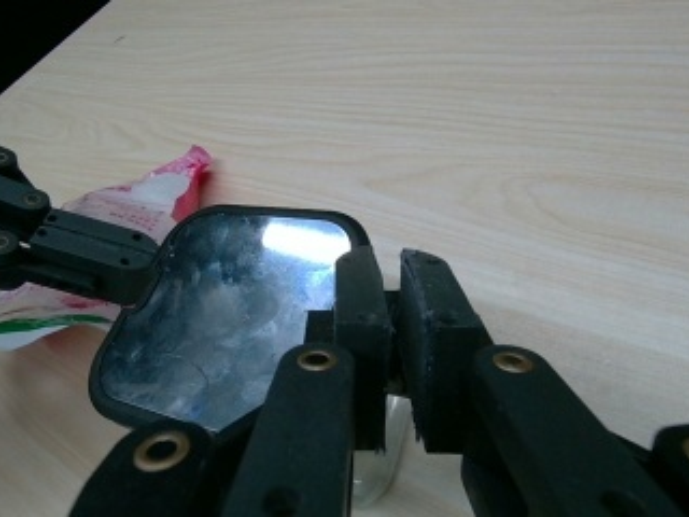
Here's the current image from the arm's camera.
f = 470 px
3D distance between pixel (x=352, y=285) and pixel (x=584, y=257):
15.4 centimetres
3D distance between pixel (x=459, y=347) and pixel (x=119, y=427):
20.5 centimetres
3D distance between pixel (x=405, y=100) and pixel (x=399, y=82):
2.1 centimetres
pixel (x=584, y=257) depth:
20.4 centimetres
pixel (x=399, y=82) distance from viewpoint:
31.6 centimetres
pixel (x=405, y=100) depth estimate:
30.2 centimetres
